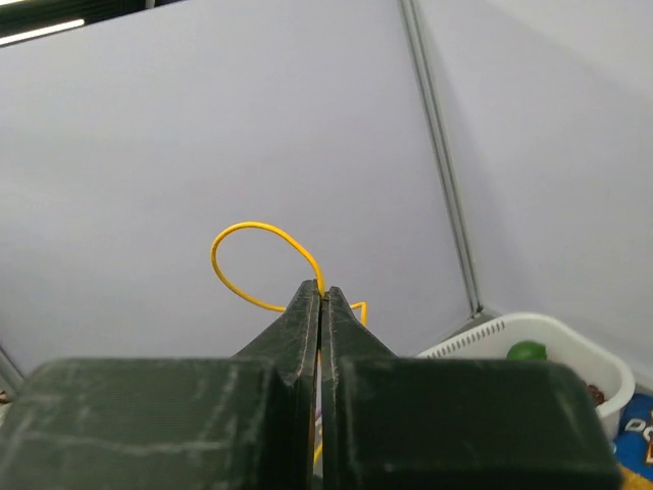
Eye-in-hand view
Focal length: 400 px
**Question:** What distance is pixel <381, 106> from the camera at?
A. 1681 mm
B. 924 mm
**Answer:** B.

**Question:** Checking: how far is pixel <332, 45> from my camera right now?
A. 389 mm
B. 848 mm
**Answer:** B.

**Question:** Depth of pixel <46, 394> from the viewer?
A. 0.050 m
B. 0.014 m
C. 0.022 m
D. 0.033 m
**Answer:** D.

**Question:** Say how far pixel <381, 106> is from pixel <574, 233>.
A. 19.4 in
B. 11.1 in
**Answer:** A.

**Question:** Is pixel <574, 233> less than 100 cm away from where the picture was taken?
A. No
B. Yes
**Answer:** B.

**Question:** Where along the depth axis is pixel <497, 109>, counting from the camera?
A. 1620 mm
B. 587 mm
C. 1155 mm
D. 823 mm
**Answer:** D.

